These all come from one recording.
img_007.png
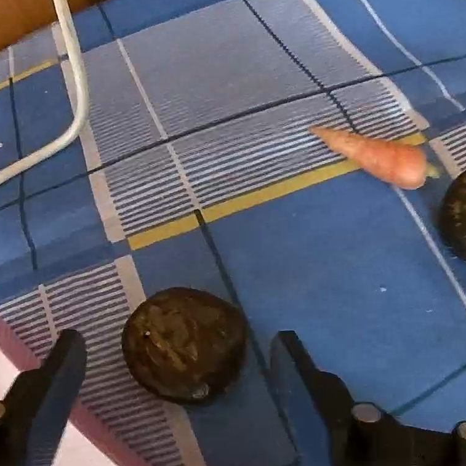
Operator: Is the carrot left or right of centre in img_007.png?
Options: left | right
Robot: right
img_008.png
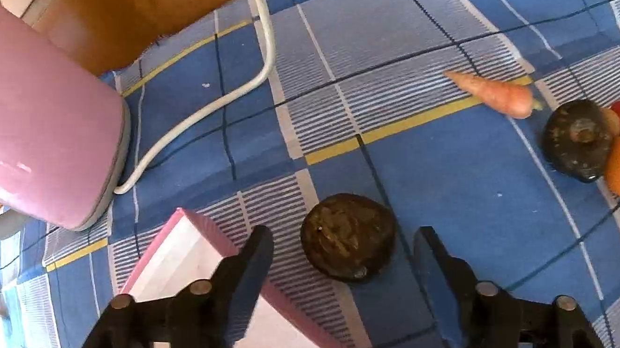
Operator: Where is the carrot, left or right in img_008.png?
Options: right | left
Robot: right
